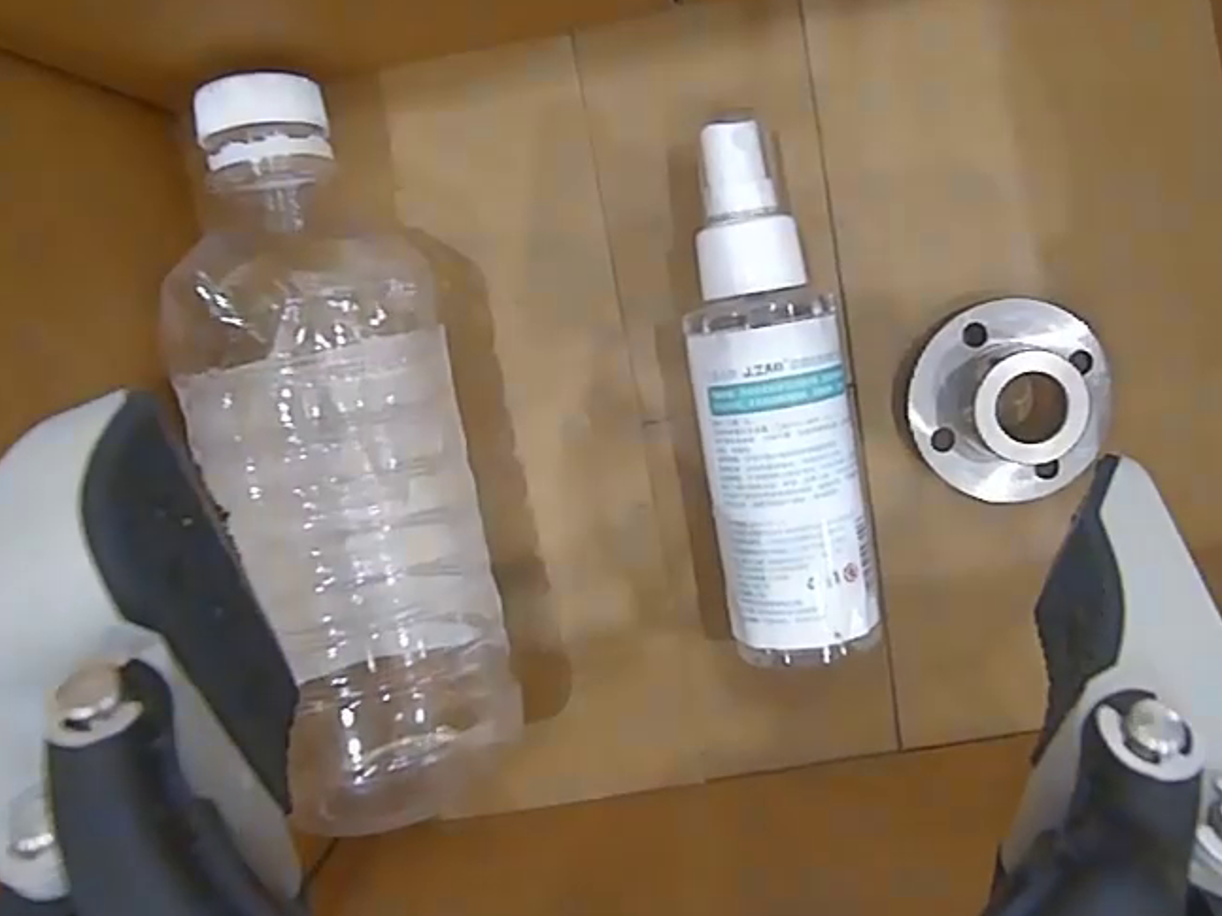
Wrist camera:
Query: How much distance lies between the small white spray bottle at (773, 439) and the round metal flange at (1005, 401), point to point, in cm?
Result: 7.2cm.
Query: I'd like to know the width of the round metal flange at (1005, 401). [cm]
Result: 5.8cm.
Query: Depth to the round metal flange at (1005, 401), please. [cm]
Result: 24.6cm.
